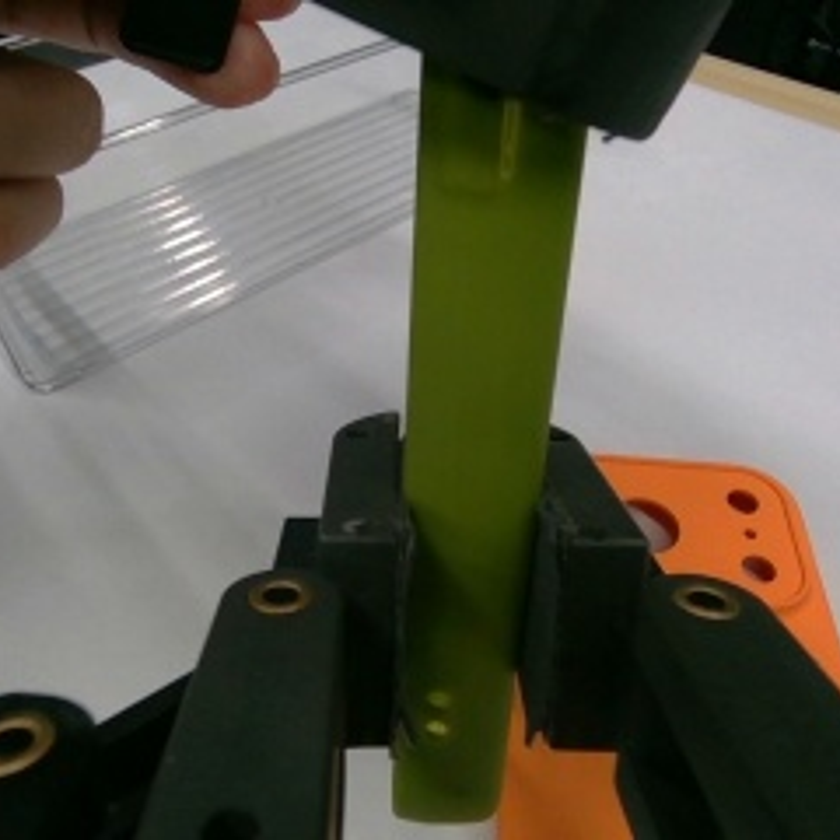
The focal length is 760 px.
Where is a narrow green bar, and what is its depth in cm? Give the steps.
Location: (530, 194)
Edges: (408, 440), (545, 446)
Apparent size = √((545 - 408)² + (446 - 440)²) = 137 px
Actual size ≈ 1.4 cm
Distance = focal length · actual size / apparent size = 760 · 1.4 / 137 = 7.8 cm
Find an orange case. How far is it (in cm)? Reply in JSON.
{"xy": [726, 516], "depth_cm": 18.9}
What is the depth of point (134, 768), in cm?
6.2
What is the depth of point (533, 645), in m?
0.082
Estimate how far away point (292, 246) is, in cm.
30.6
